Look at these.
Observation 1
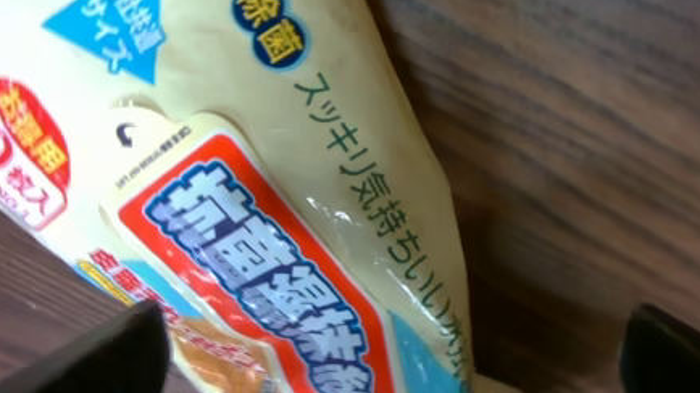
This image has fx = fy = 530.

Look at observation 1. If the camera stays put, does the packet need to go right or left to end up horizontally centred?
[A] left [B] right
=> B
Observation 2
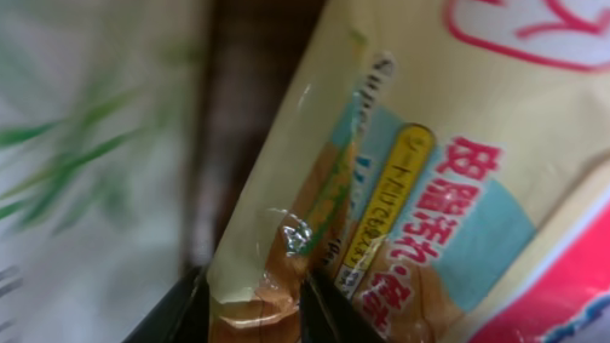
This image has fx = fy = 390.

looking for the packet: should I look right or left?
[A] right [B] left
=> A
